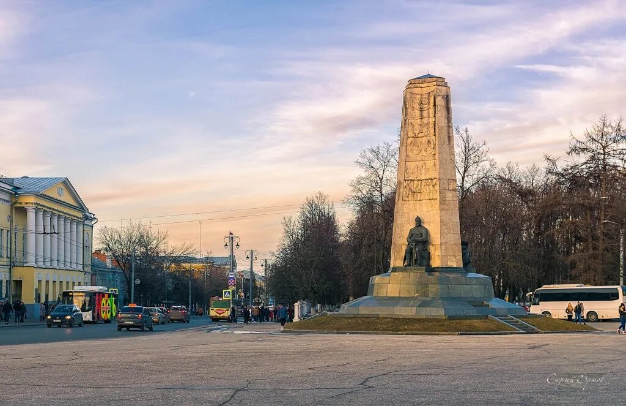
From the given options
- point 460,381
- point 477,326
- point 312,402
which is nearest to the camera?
point 312,402

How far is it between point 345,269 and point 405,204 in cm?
3250

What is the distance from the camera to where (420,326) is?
32156 mm

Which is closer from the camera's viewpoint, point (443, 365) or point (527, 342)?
point (443, 365)

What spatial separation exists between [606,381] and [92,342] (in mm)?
18900

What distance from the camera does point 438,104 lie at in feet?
119

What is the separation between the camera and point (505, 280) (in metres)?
62.8

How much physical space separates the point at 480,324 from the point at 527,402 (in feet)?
70.0

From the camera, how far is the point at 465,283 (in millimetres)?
35562

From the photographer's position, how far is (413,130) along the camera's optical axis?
3641cm

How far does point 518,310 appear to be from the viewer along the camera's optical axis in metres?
36.0

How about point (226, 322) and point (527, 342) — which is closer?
point (527, 342)

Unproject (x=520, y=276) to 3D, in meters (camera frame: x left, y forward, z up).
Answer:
(-14.51, 60.25, -5.13)

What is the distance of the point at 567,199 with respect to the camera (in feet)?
194

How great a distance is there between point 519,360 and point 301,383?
6.41 metres

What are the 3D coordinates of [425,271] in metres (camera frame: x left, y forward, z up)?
(-4.62, 35.53, -2.82)

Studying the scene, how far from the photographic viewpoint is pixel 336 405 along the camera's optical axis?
11.1m

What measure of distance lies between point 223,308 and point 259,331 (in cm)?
2878

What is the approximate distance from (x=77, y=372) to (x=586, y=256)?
46.9 meters

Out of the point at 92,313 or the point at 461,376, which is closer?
the point at 461,376

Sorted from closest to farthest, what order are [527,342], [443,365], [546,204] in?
[443,365]
[527,342]
[546,204]

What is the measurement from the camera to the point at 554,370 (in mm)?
15781

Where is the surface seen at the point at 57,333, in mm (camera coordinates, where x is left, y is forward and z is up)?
(11734, 39625, -5986)
